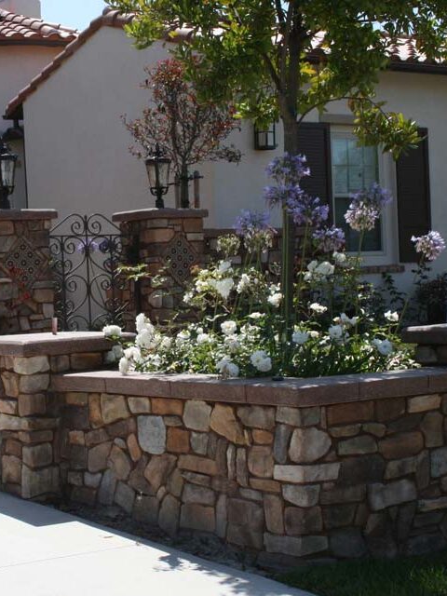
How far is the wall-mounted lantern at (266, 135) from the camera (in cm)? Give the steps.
Endpoints: (269, 124), (269, 150)
Physical span ≈ 31.6 cm
Span in the image = 150 − 124 = 26 px
Focal length ≈ 1050 px
Distance from the camera = focal length × physical span ÷ span in the image = 1050 × 31.6 ÷ 26 = 1276.2 cm
